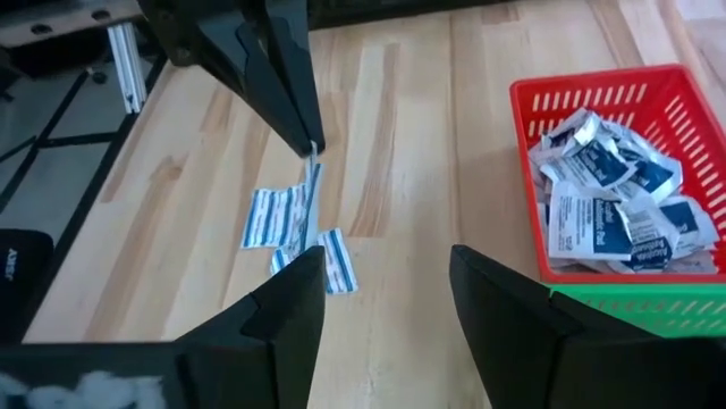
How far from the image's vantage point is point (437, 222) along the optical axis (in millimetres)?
291

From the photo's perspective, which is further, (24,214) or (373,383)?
(24,214)

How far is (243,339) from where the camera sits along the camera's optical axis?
5.7 centimetres

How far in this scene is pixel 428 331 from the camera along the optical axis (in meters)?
0.25

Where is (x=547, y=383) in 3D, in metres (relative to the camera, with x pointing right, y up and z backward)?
(0.032, -0.031, -0.062)

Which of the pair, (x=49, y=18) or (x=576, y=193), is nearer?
(x=49, y=18)

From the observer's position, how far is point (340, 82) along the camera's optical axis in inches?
15.70

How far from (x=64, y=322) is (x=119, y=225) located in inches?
3.73

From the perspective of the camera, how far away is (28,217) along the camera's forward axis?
1.66m

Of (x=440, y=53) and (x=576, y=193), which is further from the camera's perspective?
(x=440, y=53)

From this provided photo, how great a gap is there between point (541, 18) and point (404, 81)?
0.519ft

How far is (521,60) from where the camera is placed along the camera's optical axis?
0.36 metres

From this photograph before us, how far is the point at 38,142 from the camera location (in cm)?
195.8

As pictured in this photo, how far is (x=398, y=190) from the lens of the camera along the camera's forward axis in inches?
12.34

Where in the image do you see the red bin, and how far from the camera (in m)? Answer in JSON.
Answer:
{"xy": [611, 210], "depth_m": 0.213}

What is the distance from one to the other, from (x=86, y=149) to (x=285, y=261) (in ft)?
6.73

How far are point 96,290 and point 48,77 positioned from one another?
244 mm

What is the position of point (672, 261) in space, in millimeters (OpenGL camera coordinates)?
(173, -33, -204)
